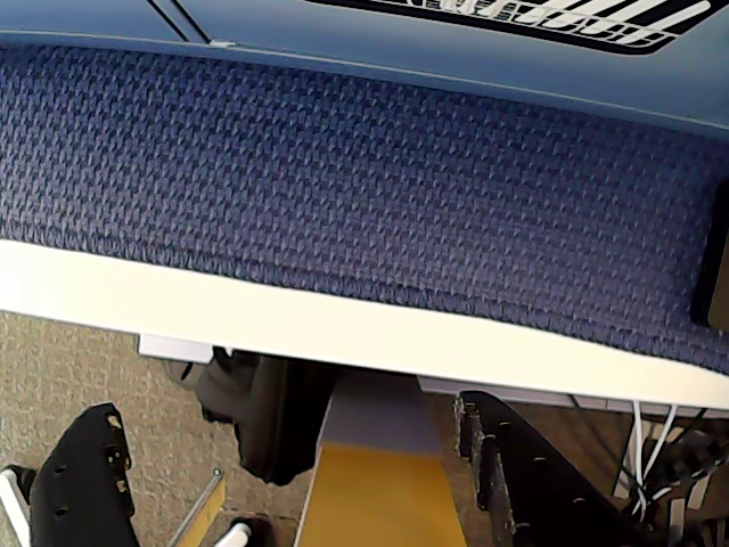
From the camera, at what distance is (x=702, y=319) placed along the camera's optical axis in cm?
25.4

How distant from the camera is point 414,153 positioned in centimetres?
24.1

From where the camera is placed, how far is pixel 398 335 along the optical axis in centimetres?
26.1

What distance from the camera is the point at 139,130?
0.237m

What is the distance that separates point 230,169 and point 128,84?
0.141 ft

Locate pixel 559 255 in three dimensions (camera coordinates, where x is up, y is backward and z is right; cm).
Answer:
(0.4, -24.9, 5.7)

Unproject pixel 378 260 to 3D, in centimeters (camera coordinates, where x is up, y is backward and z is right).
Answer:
(0.3, -24.6, -0.4)

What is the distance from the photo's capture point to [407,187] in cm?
24.2

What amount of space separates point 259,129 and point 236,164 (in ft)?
0.044

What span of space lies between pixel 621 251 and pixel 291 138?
0.381 feet

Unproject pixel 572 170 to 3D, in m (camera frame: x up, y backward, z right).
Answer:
(0.032, -0.244, 0.060)

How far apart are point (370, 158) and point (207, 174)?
0.053 meters

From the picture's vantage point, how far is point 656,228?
0.818ft

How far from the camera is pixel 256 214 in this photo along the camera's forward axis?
243 millimetres

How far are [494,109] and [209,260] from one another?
105 millimetres

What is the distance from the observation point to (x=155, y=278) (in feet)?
0.829

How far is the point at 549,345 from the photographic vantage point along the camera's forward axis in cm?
26.4

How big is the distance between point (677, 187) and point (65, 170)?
204mm
